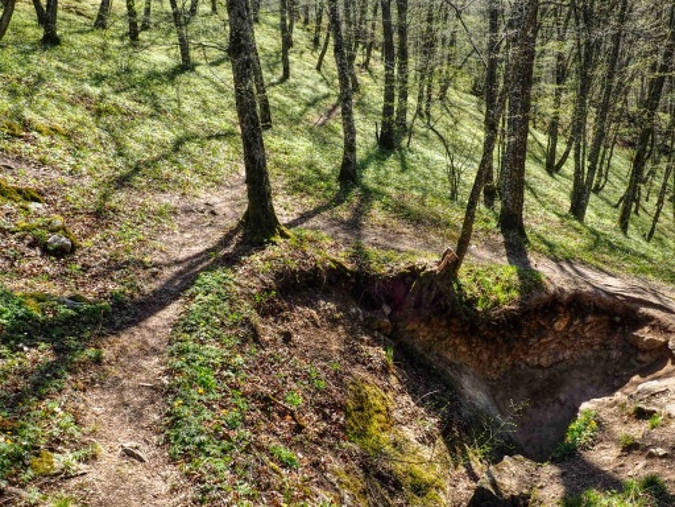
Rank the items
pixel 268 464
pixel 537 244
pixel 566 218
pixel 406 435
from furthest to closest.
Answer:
pixel 566 218 > pixel 537 244 > pixel 406 435 > pixel 268 464

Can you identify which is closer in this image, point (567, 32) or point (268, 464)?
point (268, 464)

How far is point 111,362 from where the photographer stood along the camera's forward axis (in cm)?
764

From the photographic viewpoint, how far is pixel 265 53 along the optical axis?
31.1m

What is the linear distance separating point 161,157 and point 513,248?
1073 centimetres

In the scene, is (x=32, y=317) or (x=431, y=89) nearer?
(x=32, y=317)

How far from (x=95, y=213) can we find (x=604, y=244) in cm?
1571

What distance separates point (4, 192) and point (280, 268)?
17.6 feet

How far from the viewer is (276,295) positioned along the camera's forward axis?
10440mm

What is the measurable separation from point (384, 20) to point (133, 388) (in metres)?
18.9

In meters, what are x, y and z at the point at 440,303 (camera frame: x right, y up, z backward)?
(2.63, -1.26, -12.49)

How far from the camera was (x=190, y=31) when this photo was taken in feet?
52.7

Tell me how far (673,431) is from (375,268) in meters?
7.06

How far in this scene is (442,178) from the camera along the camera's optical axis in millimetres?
20427

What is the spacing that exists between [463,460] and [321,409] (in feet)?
12.5

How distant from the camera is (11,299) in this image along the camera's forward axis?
25.6ft

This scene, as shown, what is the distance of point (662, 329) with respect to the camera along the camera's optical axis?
11766 mm

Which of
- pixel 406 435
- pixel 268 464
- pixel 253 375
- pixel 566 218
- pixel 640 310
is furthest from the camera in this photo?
pixel 566 218

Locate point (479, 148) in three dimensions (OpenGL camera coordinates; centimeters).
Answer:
(724, 530, -2530)

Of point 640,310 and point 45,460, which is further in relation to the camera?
point 640,310

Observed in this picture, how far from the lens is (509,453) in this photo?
11403 millimetres

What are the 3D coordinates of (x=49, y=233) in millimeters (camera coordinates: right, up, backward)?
(-5233, 354, -9719)

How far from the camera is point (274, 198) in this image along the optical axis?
15003 millimetres
